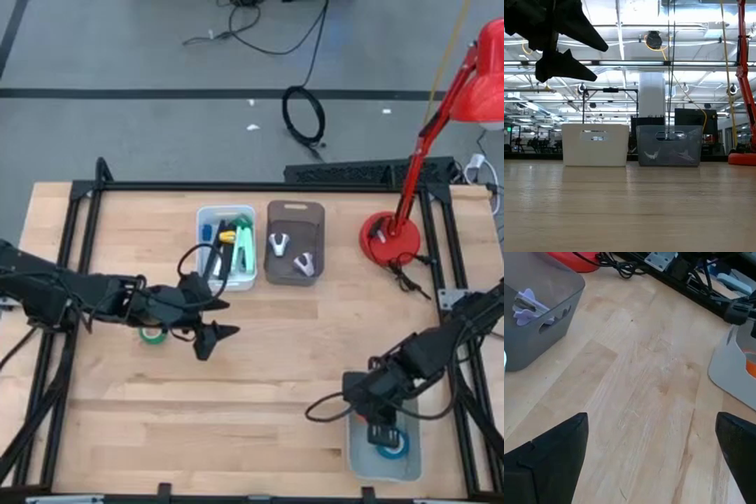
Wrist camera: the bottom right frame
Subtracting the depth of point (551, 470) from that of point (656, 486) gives 7 inches.
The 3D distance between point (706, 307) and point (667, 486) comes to 17 inches.
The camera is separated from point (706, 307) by 21 inches.
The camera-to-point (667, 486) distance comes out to 10 inches.
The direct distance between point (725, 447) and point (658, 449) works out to 8 inches.
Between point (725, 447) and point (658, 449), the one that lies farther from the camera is point (658, 449).
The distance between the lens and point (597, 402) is 11 inches.
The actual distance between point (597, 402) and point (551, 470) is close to 9 inches.
